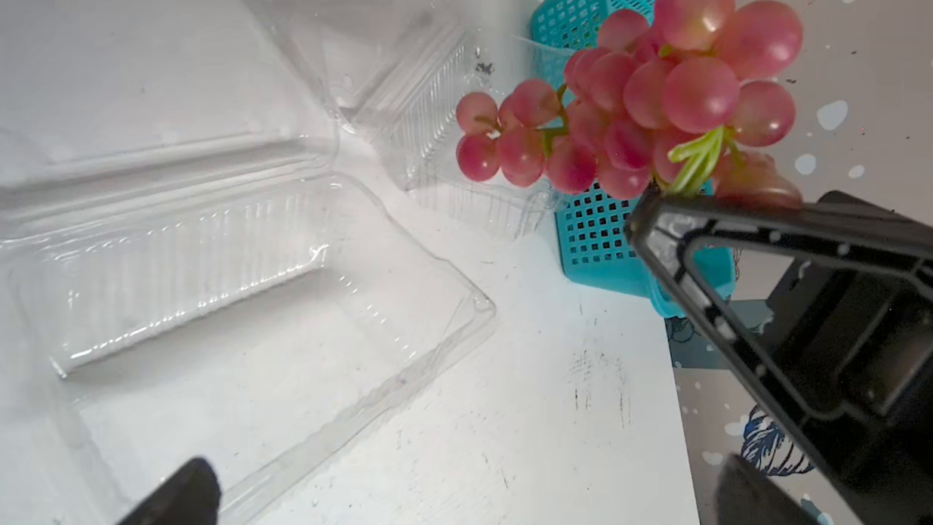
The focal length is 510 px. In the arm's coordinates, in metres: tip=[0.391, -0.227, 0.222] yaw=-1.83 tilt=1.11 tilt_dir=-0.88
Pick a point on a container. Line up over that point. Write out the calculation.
Container: at (236, 315)
Going straight down, the gripper lands at: (106, 427)
Gap right in the picture ~ 0.049 m
Gap up in the picture ~ 0.049 m
Picture right, in the arm's axes = (cos(yaw), sin(yaw)) = (cos(-1.83), sin(-1.83)) = (-0.256, -0.967)
Picture up, in the arm's axes = (-sin(yaw), cos(yaw)) = (0.967, -0.256)
Move = gap right * picture right + gap up * picture up = 0.049 * (-0.256, -0.967) + 0.049 * (0.967, -0.256) = (0.035, -0.060) m
Target = tip + move = (0.391, -0.227) + (0.035, -0.060) = (0.426, -0.287) m
Distance to move = sqrt(0.035**2 + (-0.060)**2) = 0.069 m
Lined up to begin with (within 0.02 m)? 0.069 >= 0.02, so no
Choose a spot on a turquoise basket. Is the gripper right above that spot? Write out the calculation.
Turquoise basket: at (604, 261)
Going straight down, the gripper lands at: (106, 427)
Gap right in the picture ~ 0.361 m
Gap up in the picture ~ 0.116 m
Picture right, in the arm's axes = (cos(yaw), sin(yaw)) = (cos(-1.83), sin(-1.83)) = (-0.256, -0.967)
Picture up, in the arm's axes = (-sin(yaw), cos(yaw)) = (0.967, -0.256)
Move = gap right * picture right + gap up * picture up = 0.361 * (-0.256, -0.967) + 0.116 * (0.967, -0.256) = (0.020, -0.379) m
Target = tip + move = (0.391, -0.227) + (0.020, -0.379) = (0.411, -0.606) m
Distance to move = sqrt(0.020**2 + (-0.379)**2) = 0.380 m
Lined up (within 0.02 m)? 0.380 >= 0.02, so no
